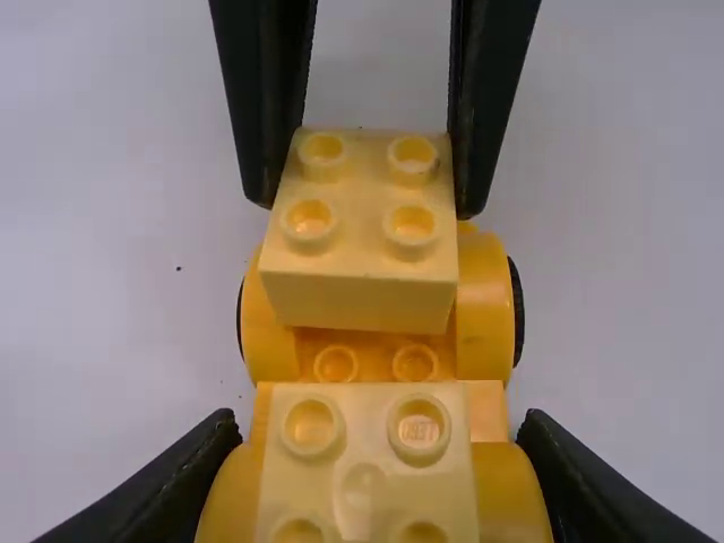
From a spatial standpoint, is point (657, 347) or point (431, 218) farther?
point (657, 347)

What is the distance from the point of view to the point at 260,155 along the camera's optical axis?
0.076 metres

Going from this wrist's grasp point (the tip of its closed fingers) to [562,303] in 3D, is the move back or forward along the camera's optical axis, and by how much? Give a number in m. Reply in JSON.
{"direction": "forward", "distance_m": 0.024}

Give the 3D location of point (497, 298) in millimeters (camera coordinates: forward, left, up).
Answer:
(87, -25, -4)

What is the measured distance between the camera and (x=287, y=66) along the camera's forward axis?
7.7 centimetres

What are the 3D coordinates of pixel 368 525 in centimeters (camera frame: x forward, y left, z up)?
(6.3, 0.1, -3.6)

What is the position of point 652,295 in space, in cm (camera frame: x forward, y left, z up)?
(11.7, -7.5, -0.5)

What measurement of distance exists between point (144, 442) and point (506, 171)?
0.131 meters

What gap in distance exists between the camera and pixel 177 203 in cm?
15.1

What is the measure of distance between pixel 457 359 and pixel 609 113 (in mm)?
118

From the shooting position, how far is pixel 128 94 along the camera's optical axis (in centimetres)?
18.6

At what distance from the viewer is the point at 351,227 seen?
0.248ft

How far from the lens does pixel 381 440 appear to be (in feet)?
0.222

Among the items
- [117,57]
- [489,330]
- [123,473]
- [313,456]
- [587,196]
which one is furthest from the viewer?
[117,57]

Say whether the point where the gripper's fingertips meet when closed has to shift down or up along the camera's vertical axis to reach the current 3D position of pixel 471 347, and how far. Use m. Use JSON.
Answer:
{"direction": "up", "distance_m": 0.020}

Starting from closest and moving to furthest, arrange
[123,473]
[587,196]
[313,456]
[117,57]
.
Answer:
1. [313,456]
2. [123,473]
3. [587,196]
4. [117,57]

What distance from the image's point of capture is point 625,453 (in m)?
0.099

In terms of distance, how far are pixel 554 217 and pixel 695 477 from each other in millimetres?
74

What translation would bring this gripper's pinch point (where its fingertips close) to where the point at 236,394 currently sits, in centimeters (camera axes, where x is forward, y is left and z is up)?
(2.0, 3.6, 0.4)

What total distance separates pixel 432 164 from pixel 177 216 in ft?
0.335

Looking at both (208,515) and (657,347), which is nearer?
(208,515)

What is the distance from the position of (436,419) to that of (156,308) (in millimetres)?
97

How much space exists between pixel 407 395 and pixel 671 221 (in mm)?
107

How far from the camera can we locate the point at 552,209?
134mm

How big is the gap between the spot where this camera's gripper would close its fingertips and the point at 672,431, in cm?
6.9

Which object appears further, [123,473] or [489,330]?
[123,473]

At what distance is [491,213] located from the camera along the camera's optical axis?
136 millimetres
